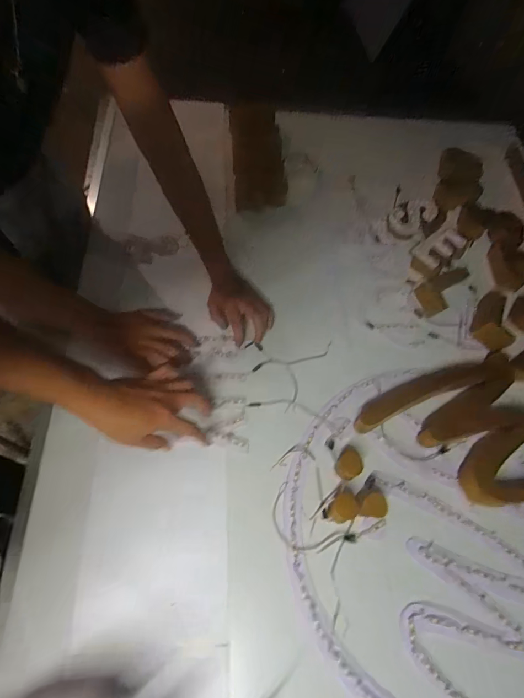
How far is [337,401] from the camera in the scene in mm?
646

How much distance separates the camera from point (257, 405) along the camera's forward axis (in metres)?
0.635

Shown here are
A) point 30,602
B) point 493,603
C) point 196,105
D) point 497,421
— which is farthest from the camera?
point 196,105

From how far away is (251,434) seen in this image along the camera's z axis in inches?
23.98

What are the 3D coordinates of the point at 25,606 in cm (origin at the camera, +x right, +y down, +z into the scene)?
(-28.3, 30.9, 46.6)

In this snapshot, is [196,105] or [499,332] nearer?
[499,332]

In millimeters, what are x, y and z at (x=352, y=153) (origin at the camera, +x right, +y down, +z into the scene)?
(283, -613, 1221)

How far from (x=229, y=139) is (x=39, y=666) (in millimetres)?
1046

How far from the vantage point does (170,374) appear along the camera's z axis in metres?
0.540

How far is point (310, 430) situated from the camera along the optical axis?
0.617 m

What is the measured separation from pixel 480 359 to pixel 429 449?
0.202 meters

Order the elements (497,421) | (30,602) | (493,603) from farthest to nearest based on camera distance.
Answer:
(497,421)
(493,603)
(30,602)

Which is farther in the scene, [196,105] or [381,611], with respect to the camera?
[196,105]

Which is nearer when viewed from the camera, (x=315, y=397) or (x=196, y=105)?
(x=315, y=397)

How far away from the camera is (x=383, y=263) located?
80.6 centimetres

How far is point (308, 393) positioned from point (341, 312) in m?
0.189

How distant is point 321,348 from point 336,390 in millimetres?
84

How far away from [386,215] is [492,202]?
0.359 meters

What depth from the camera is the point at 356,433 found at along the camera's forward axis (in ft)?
2.024

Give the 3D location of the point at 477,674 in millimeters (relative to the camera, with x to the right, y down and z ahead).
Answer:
(270, 406, 486)

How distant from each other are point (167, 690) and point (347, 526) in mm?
291

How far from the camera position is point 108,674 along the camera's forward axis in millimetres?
458

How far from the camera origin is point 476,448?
0.613 metres
